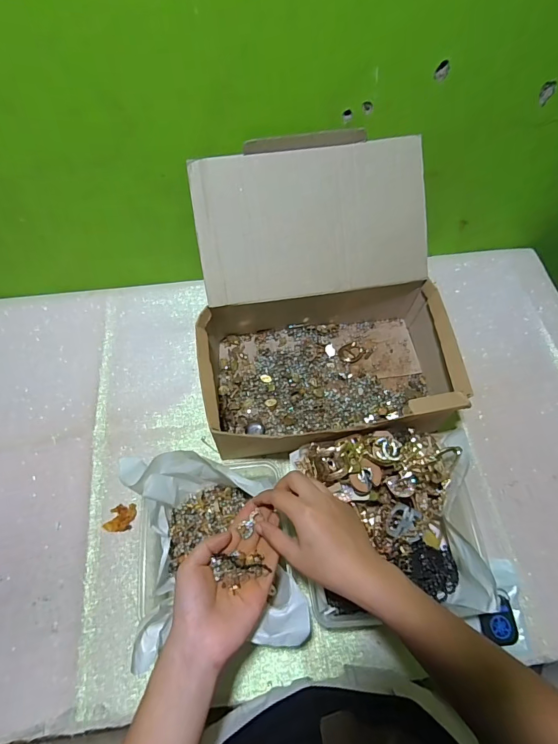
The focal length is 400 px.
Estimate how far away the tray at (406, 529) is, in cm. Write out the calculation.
Opposite edges: (351, 436), (378, 624)
Actual size ≈ 22.6 cm
Apparent size = √((378 − 351)² + (624 − 436)²) = 190 px
Distance = focal length × actual size ÷ apparent size = 400 × 22.6 ÷ 190 = 47.6 cm
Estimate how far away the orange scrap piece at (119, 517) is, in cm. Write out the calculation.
Opposite edges: (103, 529), (135, 504)
Actual size ≈ 5.3 cm
Apparent size = √((135 − 103)² + (529 − 504)²) = 41 px
Distance = focal length × actual size ÷ apparent size = 400 × 5.3 ÷ 41 = 51.7 cm
